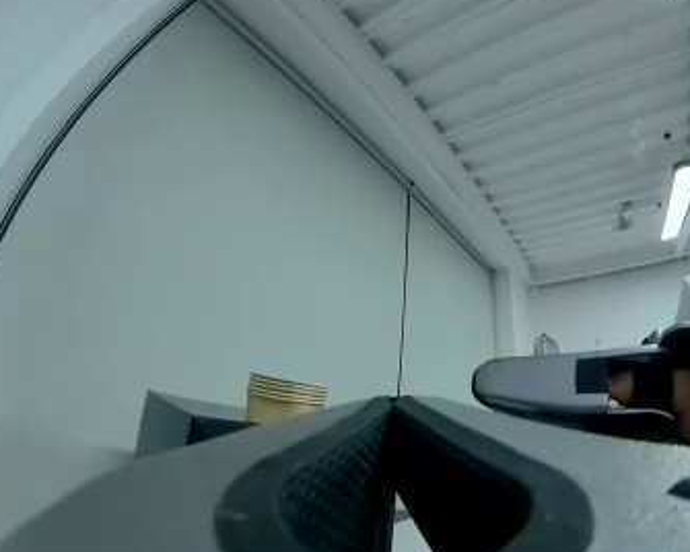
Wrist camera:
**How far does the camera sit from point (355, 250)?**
5.4 ft

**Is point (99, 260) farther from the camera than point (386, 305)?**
no

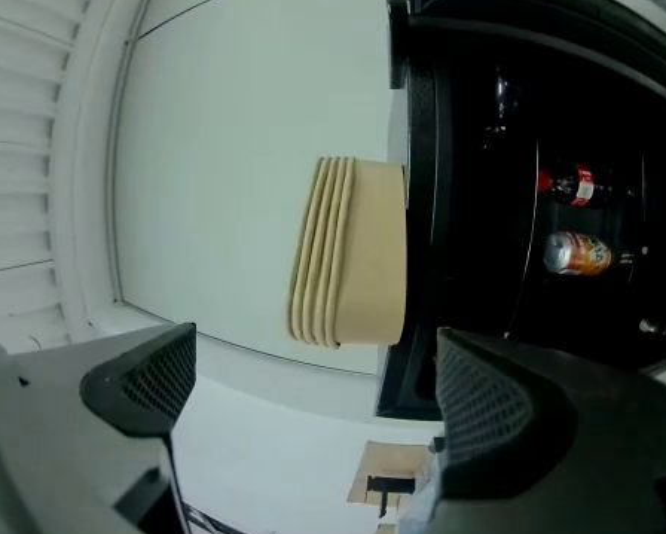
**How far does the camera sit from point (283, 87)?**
2.1 ft

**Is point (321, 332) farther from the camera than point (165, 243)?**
no

